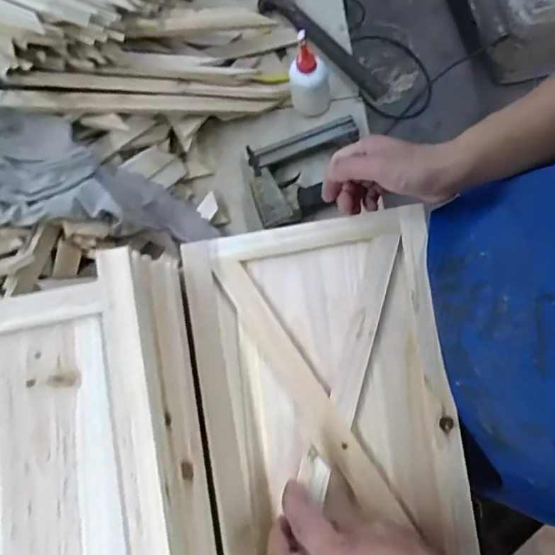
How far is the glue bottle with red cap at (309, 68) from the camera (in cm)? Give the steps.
Endpoints: (305, 30), (312, 117)
True span ≈ 12.7 cm
Span in the image = sqrt((312 - 305)^2 + (117 - 30)^2) = 87 px
Focal length ≈ 510 px
Depth = focal length * true span / span in the image = 510 * 12.7 / 87 = 74.4 cm
